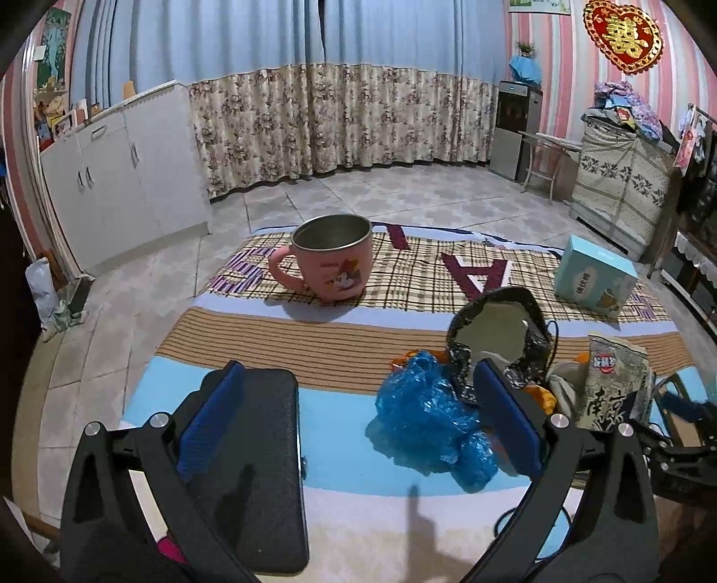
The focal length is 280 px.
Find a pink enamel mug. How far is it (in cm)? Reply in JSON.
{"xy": [342, 258], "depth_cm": 24.0}
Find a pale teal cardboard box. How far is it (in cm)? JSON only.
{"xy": [593, 278], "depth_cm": 24.7}
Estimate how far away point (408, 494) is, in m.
0.138
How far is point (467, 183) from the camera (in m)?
2.097
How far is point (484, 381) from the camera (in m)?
0.092
